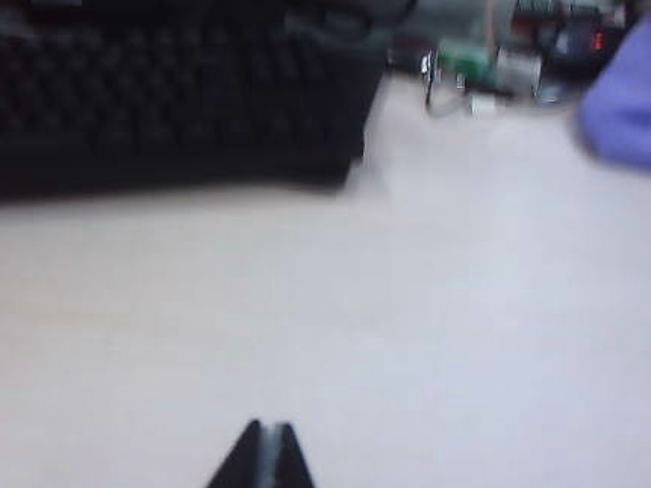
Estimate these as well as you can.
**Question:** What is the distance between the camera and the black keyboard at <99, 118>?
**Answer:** 41.4 centimetres

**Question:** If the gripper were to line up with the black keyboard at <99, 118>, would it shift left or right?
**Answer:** left

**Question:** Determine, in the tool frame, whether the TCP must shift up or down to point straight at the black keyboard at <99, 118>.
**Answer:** down

